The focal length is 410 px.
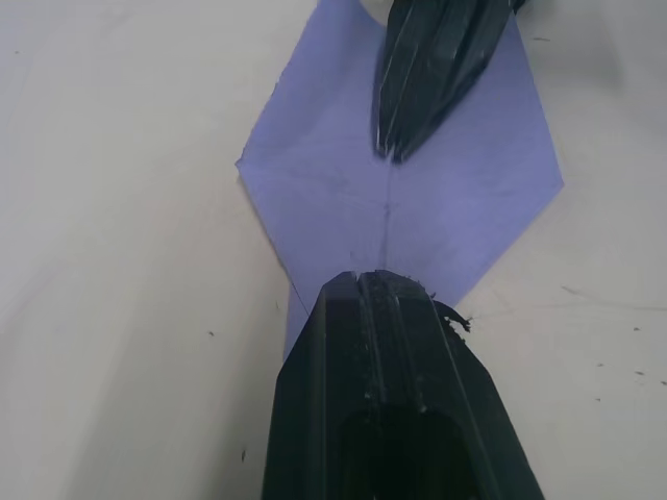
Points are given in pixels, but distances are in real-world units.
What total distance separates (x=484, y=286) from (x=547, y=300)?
0.054 feet

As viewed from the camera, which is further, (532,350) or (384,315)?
(532,350)

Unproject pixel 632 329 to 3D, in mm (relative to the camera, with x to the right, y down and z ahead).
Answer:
(72, 19, 98)

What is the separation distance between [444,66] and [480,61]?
1.4 centimetres

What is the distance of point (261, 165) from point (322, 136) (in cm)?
2.0

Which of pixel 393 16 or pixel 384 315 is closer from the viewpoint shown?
pixel 384 315

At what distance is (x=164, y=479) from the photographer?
0.296 ft

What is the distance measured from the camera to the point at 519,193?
0.113 m

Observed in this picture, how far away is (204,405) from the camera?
97mm

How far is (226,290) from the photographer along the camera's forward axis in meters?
0.108

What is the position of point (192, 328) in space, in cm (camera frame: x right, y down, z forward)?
(-3.7, 2.1, 10.6)

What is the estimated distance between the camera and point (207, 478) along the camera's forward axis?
0.292 ft

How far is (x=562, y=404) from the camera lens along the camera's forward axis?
0.300 ft

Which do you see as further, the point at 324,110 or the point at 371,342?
the point at 324,110

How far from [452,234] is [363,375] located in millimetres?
60

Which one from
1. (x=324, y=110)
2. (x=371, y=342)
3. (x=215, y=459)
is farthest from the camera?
(x=324, y=110)

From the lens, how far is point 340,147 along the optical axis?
11.9 cm

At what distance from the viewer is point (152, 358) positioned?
10.5cm

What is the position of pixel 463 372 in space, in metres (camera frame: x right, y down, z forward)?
(0.019, 0.018, 0.062)

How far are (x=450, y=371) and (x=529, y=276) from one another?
56 millimetres

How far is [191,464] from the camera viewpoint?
0.298 ft

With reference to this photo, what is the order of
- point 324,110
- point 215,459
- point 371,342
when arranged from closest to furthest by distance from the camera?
point 371,342
point 215,459
point 324,110

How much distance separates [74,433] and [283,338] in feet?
0.185
